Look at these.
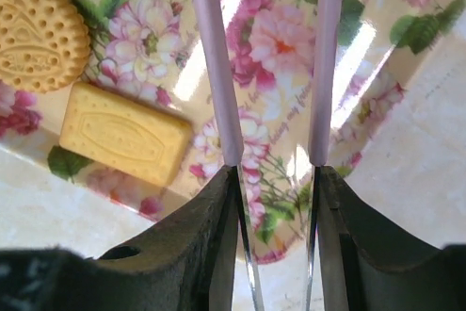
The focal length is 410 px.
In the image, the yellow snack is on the left.
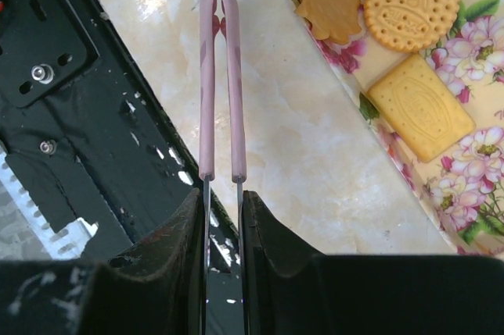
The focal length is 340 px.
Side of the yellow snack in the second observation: right.
